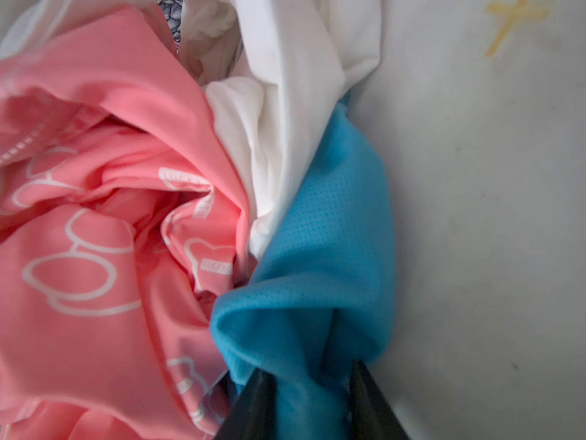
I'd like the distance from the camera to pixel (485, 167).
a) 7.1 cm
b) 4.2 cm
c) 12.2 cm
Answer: a)
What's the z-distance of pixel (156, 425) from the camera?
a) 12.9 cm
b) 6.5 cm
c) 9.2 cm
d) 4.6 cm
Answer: c)
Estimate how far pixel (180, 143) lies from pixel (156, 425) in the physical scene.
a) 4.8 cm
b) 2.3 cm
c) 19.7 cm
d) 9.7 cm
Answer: d)
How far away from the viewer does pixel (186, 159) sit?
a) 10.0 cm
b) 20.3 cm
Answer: a)
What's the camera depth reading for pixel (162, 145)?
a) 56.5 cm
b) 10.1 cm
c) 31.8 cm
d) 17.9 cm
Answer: b)
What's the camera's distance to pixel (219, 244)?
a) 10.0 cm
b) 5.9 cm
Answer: a)
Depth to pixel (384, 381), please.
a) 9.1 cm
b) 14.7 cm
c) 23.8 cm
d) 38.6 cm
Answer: a)
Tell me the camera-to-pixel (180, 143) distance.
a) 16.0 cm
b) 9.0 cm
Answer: b)
